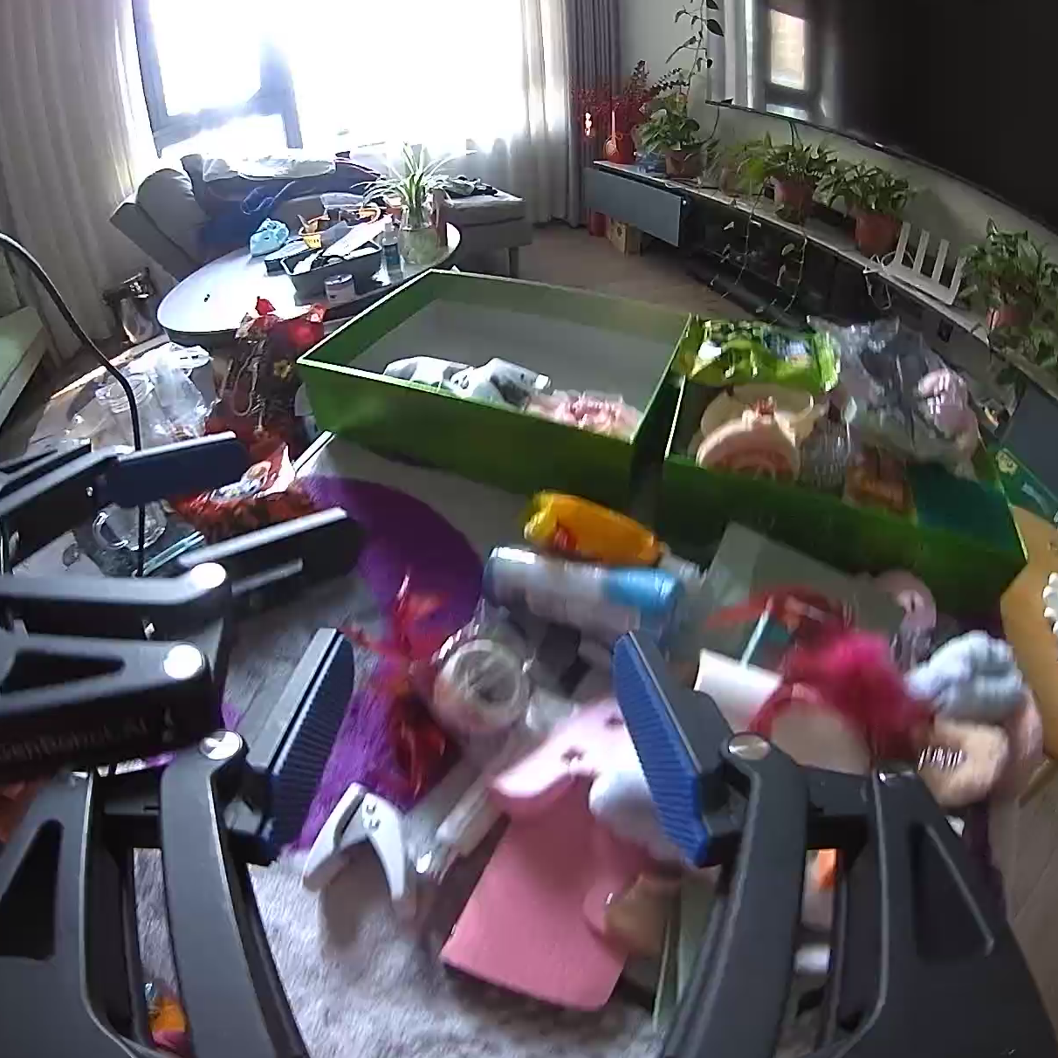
Query: To lose sight of the red feathery tuft as quickly as possible by panning, which way should the camera go, left or right?
Result: Left.
Query: Facing the camera, which way do I nudge the white-and-blue tube so it gets nearer the red feathery tuft, my right or left?
Result: Left.
Query: Sweeping your gaze down the frame from its upper edge, which would you notice first, the yellow snack packet @ column 589, row 534 or the pink flat card @ column 546, row 888?
Result: The yellow snack packet.
